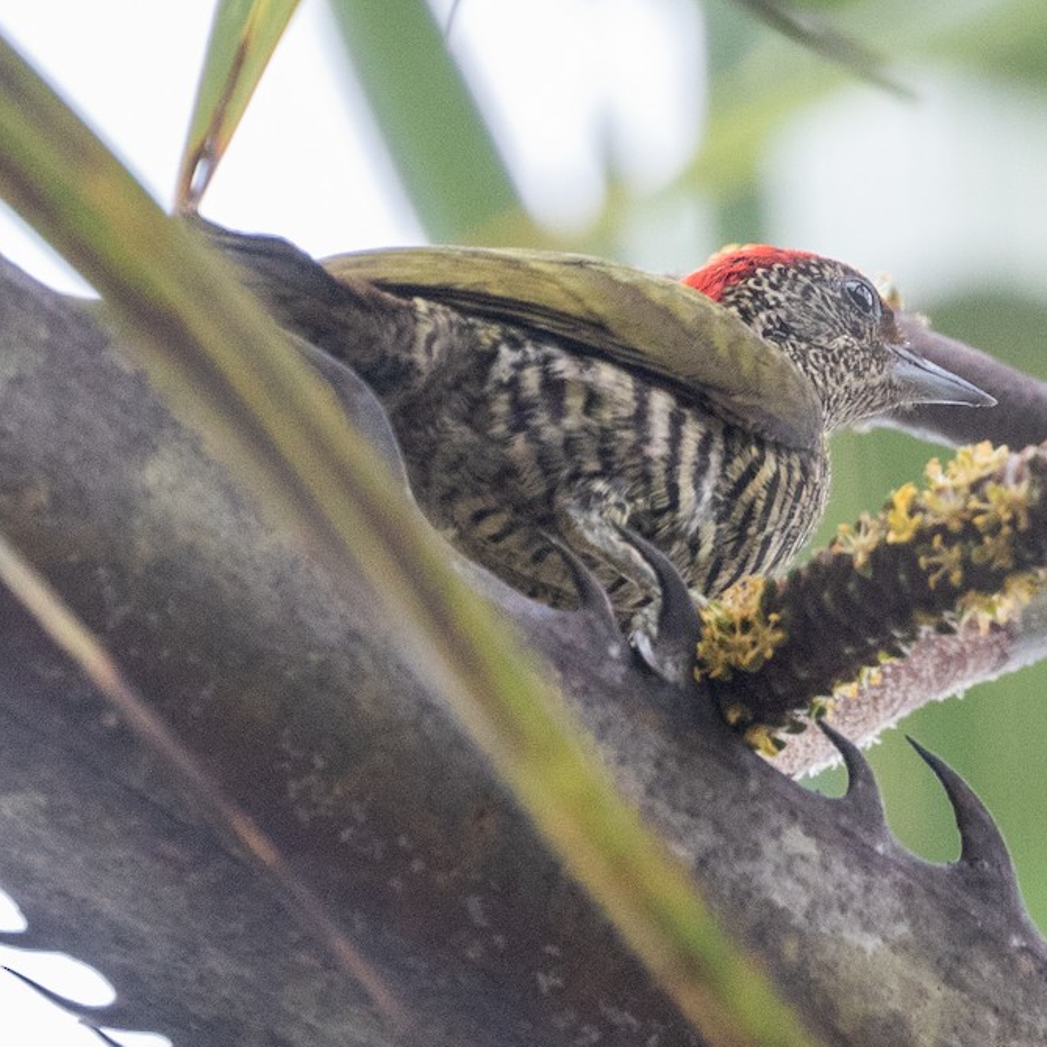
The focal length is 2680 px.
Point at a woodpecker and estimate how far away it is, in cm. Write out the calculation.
Location: (608, 403)
Edges: (214, 239), (991, 403)
Apparent span = sqrt((991 - 214)^2 + (403 - 239)^2) = 794 px
Actual span ≈ 13.5 cm
Depth = focal length * actual span / apparent span = 2680 * 13.5 / 794 = 45.6 cm
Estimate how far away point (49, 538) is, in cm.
28.4
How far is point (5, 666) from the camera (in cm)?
28.7
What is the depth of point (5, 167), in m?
0.221
